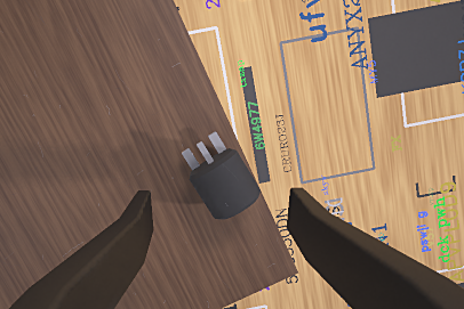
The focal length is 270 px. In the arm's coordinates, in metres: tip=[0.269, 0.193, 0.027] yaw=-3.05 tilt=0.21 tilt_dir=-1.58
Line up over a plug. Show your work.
Plug: at (222, 179)
Where the gripper would land: (215, 196)
Gap right in the image ≈ 0.004 m
Gap up in the image ≈ 0.011 m
Image right, in the arm's axes = (cos(yaw), sin(yaw)) = (cos(-3.05), sin(-3.05)) = (-0.996, -0.091)
Image up, in the arm's axes = (-sin(yaw), cos(yaw)) = (0.091, -0.996)
Move = gap right × image right + gap up × image up = 0.004 × (-0.996, -0.091) + 0.011 × (0.091, -0.996) = (-0.003, -0.011) m
Goal = tip + move = (0.269, 0.193) + (-0.003, -0.011) = (0.266, 0.182) m
Length of the move = √((-0.003)² + (-0.011)²) = 0.011 m
Already lined up (within 0.02 m)? 0.011 < 0.02, so yes
